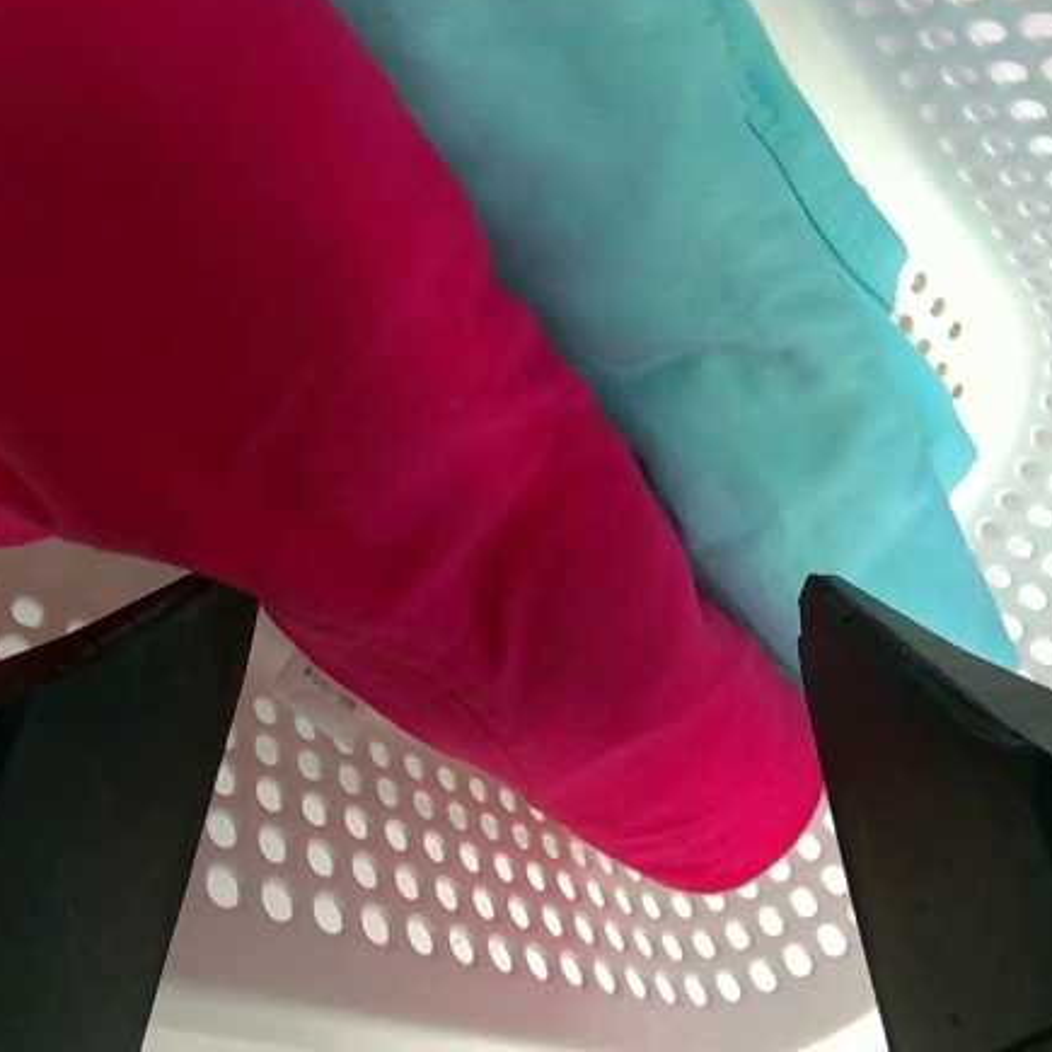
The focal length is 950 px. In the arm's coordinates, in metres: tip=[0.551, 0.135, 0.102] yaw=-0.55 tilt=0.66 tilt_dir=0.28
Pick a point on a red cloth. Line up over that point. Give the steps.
Red cloth: pixel (155, 296)
Going straight down, the gripper lands at: (487, 549)
Gap right in the picture ≈ -0.047 m
Gap up in the picture ≈ 0.051 m
Picture right, in the arm's axes = (cos(yaw), sin(yaw)) = (cos(-0.55), sin(-0.55)) = (0.853, -0.523)
Picture up, in the arm's axes = (-sin(yaw), cos(yaw)) = (0.523, 0.853)
Move = gap right × picture right + gap up × picture up = -0.047 × (0.853, -0.523) + 0.051 × (0.523, 0.853) = (-0.013, 0.068) m
New position = tip + move = (0.551, 0.135) + (-0.013, 0.068) = (0.538, 0.203) m
Length of the move = √((-0.013)² + 0.068²) = 0.069 m
Lined up to begin with (within 0.02 m)? 0.069 ≥ 0.02, so no
